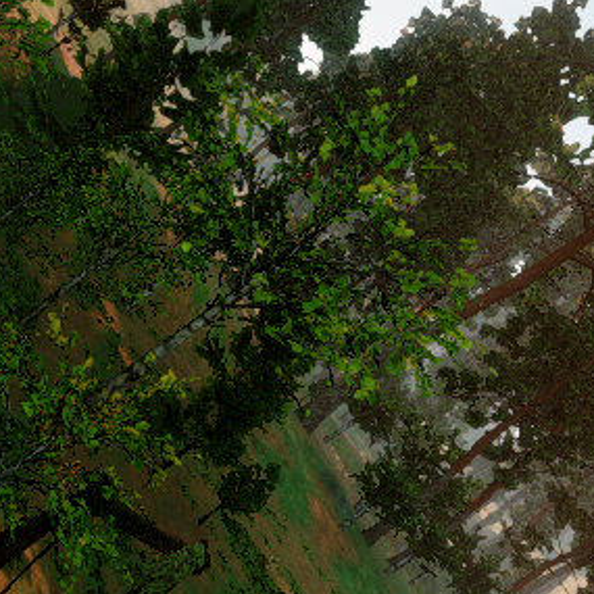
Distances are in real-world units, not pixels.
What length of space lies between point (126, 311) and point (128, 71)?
41.9ft

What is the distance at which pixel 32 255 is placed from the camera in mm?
26231

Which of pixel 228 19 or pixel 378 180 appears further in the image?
pixel 228 19

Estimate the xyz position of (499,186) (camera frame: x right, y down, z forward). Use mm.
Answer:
(17072, -10094, 60499)

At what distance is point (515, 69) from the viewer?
179 ft

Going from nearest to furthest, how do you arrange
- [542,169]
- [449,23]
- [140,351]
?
1. [140,351]
2. [449,23]
3. [542,169]

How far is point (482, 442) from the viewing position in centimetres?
4997

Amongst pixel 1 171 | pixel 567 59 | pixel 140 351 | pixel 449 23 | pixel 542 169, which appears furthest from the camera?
pixel 542 169

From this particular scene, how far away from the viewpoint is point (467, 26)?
225 feet

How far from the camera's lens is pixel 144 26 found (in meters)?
25.6

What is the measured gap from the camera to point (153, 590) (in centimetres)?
1421

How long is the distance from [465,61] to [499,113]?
16.8 ft

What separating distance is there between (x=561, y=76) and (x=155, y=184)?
111 ft

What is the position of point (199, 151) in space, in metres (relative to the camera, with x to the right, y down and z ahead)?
(-3.18, -4.76, 20.81)

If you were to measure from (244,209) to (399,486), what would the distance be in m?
23.3

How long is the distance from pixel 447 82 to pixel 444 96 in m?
10.7

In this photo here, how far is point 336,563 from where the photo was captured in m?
41.8

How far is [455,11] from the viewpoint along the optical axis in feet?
233

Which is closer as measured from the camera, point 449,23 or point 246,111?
point 246,111

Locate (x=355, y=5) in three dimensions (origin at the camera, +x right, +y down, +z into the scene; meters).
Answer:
(4.99, -25.23, 55.42)

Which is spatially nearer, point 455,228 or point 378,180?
point 378,180

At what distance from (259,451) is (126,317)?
13034 mm

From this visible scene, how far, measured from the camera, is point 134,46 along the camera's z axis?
25.1 m
